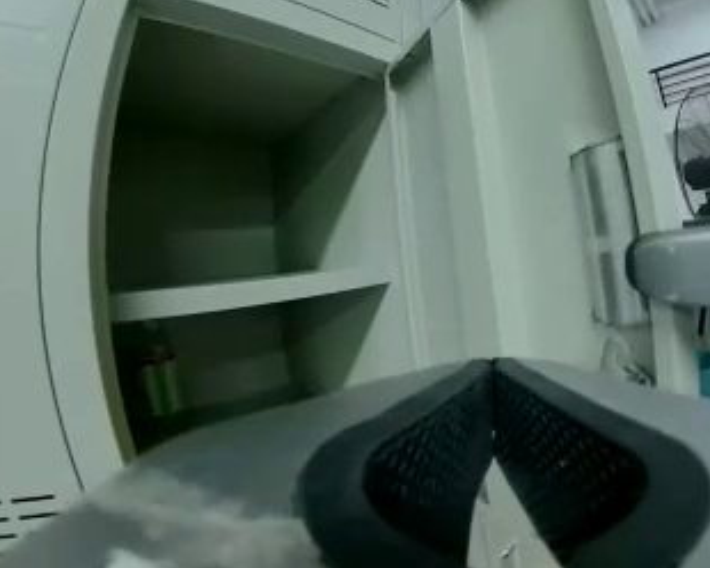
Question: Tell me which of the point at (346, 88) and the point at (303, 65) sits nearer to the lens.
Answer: the point at (303, 65)

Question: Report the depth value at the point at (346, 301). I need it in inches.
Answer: roughly 18.8 in

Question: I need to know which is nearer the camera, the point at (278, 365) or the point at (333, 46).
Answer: the point at (333, 46)

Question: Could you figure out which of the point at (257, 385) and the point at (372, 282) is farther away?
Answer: the point at (257, 385)

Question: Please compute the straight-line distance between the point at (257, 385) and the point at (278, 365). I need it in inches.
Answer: roughly 2.0 in

